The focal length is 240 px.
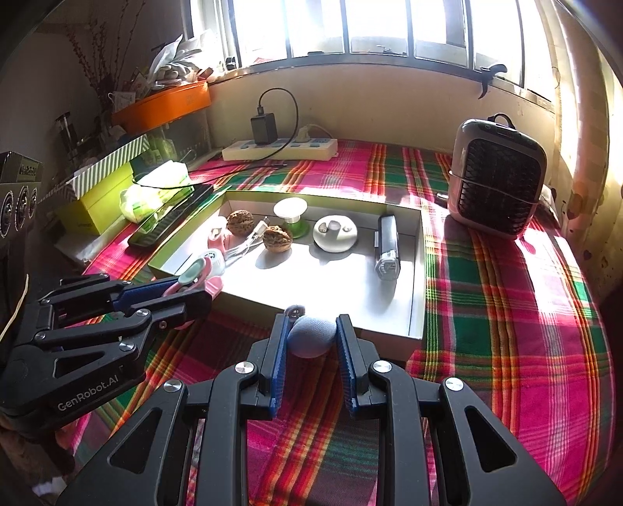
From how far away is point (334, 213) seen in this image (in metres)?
0.260

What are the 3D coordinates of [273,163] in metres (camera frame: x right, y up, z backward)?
(-0.071, 0.192, -0.440)

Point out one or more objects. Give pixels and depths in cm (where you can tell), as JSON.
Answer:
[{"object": "small grey-white ball", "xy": [312, 337], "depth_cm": 10.3}, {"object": "shallow open box", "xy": [417, 273]}, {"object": "orange tray", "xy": [164, 103], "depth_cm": 36.7}]

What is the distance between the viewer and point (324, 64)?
15.76 inches

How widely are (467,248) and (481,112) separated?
1.262 feet

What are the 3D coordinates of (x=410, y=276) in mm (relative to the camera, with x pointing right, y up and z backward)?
(92, -14, -204)

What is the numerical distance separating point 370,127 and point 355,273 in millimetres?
422

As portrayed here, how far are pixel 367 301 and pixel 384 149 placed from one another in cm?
39.9

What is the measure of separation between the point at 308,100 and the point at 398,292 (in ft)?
1.620

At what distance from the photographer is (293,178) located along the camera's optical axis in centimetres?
37.0

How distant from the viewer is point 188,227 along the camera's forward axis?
0.242 metres

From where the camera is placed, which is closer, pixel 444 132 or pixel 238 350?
pixel 238 350

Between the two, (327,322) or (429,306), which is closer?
(327,322)

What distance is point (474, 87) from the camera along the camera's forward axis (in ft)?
1.032

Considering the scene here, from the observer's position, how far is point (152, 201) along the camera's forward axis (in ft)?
1.105

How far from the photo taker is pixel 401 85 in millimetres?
382

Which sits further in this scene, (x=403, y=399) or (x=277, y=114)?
(x=277, y=114)

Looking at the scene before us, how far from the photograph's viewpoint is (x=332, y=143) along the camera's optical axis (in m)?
0.429
